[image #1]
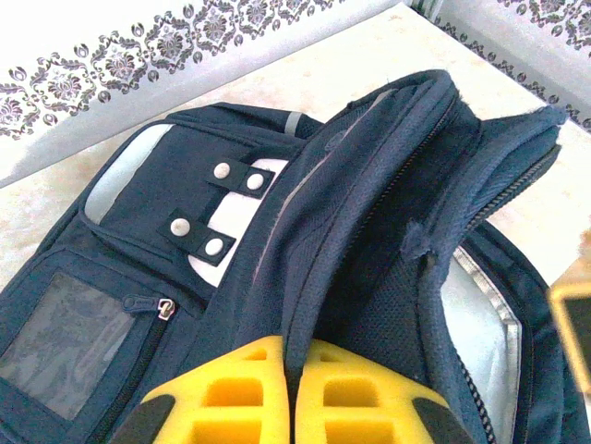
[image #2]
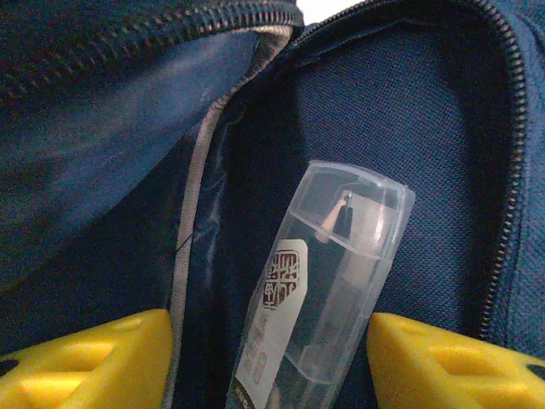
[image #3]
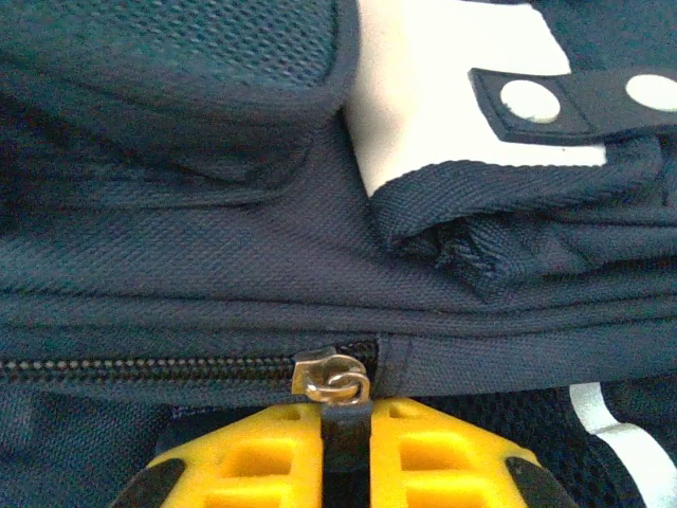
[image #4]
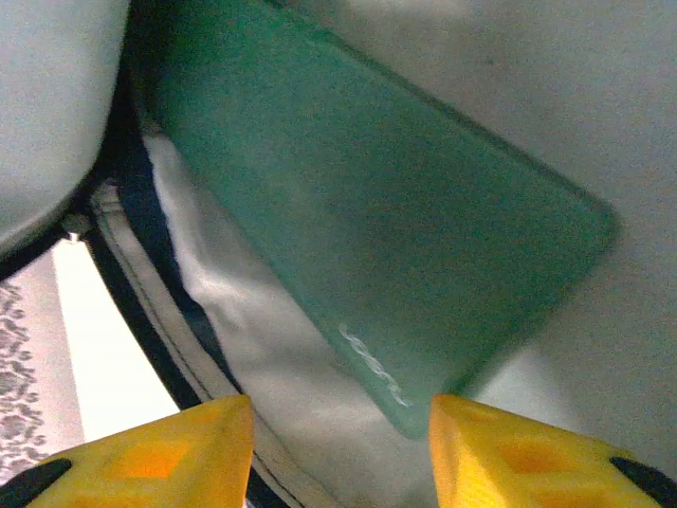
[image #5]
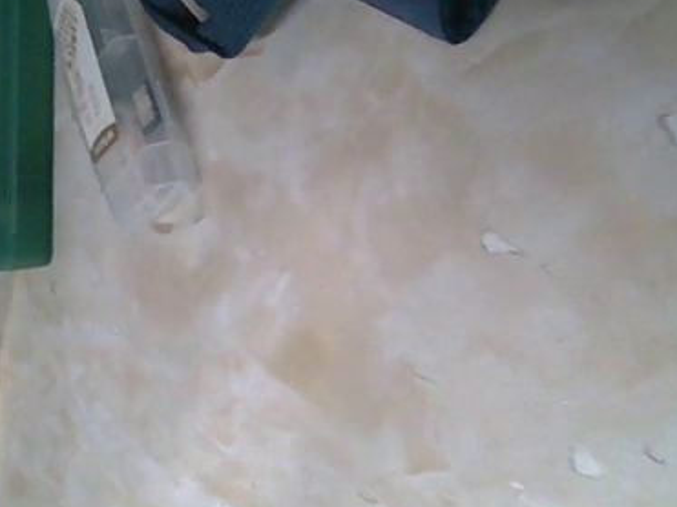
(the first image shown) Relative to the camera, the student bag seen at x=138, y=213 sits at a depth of 29 cm.
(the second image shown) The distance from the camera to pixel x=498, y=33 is 8 cm.
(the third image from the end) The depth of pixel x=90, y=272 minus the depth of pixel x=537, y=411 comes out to -4 cm.
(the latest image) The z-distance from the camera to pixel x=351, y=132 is 21 cm.
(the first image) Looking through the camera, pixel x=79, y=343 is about 25 cm away.
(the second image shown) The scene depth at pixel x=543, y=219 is 8 cm.
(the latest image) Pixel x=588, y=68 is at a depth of 16 cm.
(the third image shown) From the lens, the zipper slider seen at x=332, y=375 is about 8 cm away.
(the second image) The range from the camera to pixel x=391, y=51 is 11 cm.
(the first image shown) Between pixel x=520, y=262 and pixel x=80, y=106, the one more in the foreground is pixel x=520, y=262.
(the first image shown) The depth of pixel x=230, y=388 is 7 cm.
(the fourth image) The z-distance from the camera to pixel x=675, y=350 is 8 cm.
